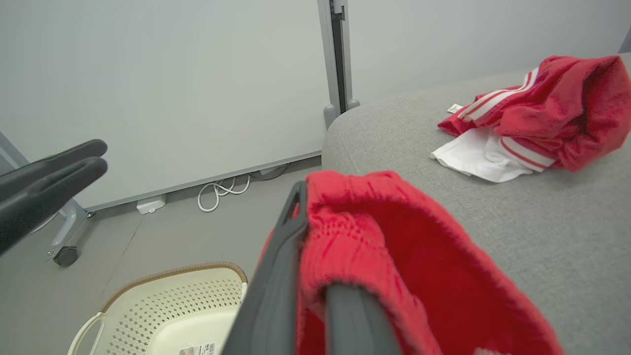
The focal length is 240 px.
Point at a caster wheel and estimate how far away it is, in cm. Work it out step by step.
Pixel: (66, 257)
Edge pixels: (58, 264), (75, 247)
Size in the image = √((75 − 58)² + (264 − 247)²) = 24 px
Actual size ≈ 6.8 cm
Distance = focal length × actual size / size in the image = 240 × 6.8 / 24 = 68.0 cm
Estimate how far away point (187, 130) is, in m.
0.731
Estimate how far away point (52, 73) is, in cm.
57.4
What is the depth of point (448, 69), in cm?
75.5
